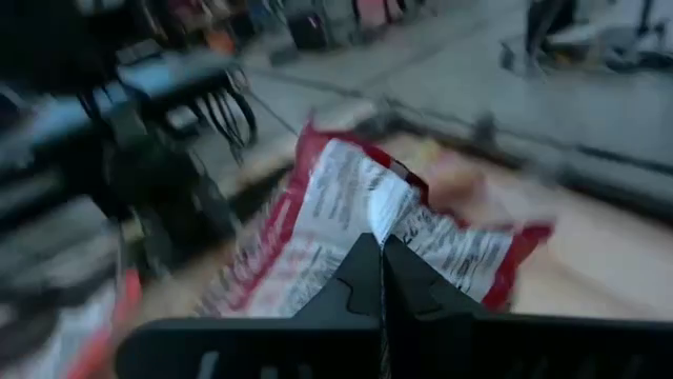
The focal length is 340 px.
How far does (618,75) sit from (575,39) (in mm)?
425

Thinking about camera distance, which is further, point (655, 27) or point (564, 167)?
point (655, 27)

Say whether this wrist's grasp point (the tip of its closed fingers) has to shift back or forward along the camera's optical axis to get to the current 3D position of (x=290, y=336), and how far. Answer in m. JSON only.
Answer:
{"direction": "back", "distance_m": 0.074}

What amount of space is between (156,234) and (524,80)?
8.604 feet

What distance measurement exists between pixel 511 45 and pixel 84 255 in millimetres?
3328

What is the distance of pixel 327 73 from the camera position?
3.515 meters

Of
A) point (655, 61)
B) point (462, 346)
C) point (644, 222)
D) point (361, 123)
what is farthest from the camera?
point (655, 61)

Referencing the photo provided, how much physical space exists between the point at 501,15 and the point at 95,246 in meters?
4.265

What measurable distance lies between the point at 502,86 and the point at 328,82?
5.029ft

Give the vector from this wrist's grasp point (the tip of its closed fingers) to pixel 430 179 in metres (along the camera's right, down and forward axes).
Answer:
(0.090, -0.030, 0.273)

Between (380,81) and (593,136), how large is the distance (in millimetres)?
1688

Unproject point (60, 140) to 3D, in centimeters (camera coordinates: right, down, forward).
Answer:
(-47.7, -8.5, 57.9)

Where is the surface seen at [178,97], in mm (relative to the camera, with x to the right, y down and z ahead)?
(-319, -183, 673)

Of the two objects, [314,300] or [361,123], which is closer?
[314,300]

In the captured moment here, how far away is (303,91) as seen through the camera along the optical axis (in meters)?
3.218

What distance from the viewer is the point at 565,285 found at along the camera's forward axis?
297mm

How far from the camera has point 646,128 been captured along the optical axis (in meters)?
1.707

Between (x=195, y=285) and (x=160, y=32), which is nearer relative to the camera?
(x=195, y=285)

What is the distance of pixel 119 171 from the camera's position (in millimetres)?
388

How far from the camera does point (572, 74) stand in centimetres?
232.4

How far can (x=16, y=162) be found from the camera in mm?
608

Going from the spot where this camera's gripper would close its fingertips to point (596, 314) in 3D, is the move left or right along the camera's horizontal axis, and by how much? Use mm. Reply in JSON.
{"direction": "right", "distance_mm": 195}

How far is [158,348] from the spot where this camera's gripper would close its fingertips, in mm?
80

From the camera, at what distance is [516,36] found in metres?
3.060

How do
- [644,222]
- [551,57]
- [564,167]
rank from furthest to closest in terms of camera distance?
[551,57]
[564,167]
[644,222]

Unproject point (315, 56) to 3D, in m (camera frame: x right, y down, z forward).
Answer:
(-0.289, -1.620, 4.151)

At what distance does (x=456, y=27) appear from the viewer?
146.34 inches
